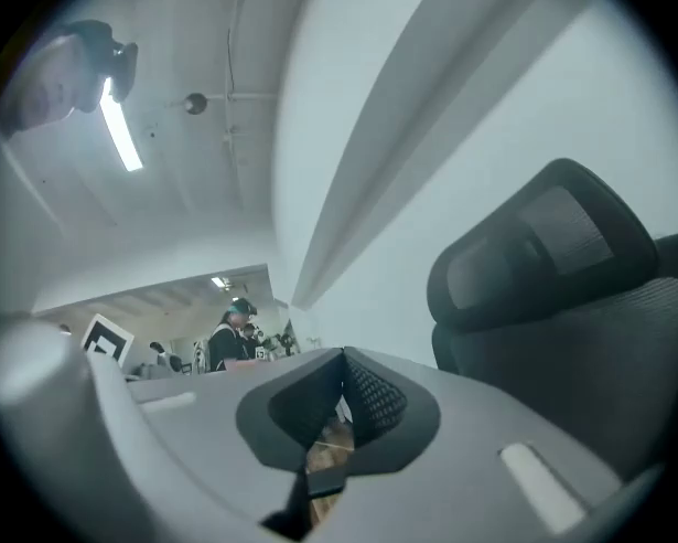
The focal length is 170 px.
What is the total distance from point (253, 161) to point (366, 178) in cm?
199.5

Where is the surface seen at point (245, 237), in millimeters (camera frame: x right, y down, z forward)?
(-1364, -489, 2227)

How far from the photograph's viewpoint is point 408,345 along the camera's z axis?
0.53 m

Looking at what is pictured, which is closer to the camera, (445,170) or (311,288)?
(445,170)

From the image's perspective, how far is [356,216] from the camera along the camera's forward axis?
67.7cm

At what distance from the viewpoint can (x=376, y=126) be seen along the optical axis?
1.107 feet

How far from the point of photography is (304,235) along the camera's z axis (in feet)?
2.78

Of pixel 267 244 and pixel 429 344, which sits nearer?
pixel 429 344

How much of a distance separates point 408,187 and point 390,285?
0.33m

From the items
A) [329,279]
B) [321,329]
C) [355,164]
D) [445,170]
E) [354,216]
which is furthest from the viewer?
[321,329]

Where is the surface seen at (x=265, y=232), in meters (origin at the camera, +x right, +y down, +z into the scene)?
(-1.101, -0.583, 2.339)

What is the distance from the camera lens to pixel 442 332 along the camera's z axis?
34.6 centimetres

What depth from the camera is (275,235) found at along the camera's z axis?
2352 millimetres

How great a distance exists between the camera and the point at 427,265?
0.43 metres

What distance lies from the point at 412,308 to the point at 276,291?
1.94 metres

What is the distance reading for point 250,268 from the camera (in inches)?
86.97

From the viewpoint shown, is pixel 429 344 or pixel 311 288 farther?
pixel 311 288

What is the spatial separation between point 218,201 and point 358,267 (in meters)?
2.52

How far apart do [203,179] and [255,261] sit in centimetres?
132.4

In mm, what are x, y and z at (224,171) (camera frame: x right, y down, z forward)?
(-1478, -1278, 1714)

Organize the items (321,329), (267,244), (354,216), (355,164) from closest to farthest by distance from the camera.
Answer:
(355,164) < (354,216) < (321,329) < (267,244)

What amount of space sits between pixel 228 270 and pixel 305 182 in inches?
77.14

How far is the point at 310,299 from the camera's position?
163.8cm
